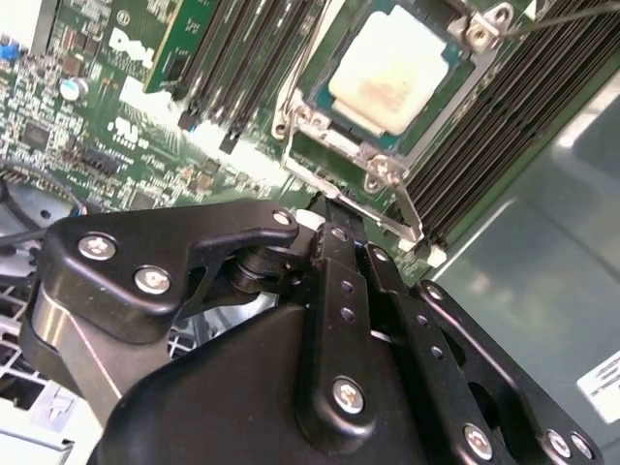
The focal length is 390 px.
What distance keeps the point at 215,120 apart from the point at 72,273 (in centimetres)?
12.6

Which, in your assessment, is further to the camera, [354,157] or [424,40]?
[354,157]

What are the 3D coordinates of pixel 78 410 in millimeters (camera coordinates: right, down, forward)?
(-101, 79, 168)

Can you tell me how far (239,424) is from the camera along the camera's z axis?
5.6 cm

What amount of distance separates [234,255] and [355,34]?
0.11 meters

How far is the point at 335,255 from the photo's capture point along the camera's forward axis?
115mm

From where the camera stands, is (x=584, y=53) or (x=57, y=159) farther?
(x=57, y=159)

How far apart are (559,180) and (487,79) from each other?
2.30 inches

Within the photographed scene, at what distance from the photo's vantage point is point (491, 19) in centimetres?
16.4

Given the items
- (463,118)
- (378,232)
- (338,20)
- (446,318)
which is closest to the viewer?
(446,318)

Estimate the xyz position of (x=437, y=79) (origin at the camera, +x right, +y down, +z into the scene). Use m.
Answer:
(0.058, -0.067, 0.171)

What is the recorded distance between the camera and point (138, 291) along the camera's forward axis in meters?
0.07

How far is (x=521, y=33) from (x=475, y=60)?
0.073ft

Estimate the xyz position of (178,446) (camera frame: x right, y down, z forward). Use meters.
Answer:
(-0.017, 0.028, 0.049)

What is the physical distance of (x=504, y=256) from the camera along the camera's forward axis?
0.620ft

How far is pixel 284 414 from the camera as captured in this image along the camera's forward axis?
0.201 ft

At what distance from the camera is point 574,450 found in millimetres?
80

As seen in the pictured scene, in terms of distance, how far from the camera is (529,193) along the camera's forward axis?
0.632 ft

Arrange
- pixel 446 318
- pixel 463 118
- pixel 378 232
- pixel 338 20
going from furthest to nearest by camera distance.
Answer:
pixel 378 232
pixel 463 118
pixel 338 20
pixel 446 318

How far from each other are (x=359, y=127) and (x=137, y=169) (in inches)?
4.54

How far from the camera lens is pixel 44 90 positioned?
0.583 feet

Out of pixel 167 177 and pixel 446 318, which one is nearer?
pixel 446 318

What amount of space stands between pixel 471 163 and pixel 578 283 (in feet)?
0.25
